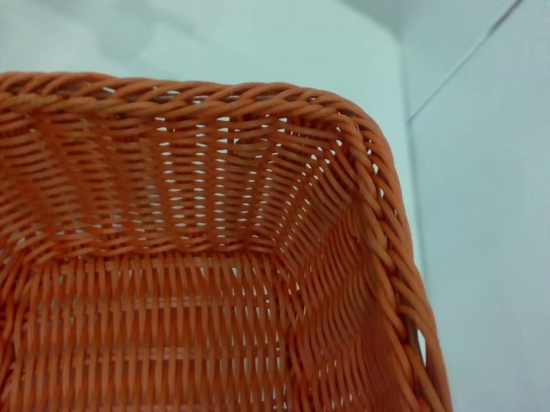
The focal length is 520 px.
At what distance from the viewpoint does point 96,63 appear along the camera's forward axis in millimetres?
412

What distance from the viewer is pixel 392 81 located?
1.969ft

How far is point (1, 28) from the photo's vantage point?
1.271 feet

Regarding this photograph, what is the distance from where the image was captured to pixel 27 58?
383mm

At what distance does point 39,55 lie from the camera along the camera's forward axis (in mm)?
389
